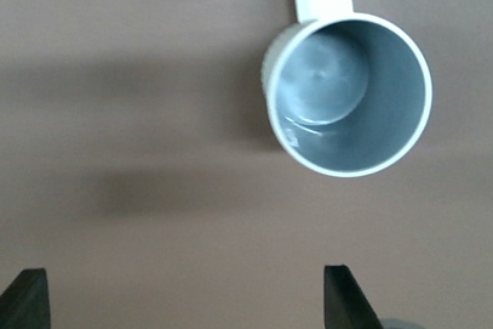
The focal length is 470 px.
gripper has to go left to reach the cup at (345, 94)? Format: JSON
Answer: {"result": false}
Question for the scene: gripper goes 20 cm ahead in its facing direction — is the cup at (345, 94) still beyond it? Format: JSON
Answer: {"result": false}
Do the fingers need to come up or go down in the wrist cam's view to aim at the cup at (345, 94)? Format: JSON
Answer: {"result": "up"}
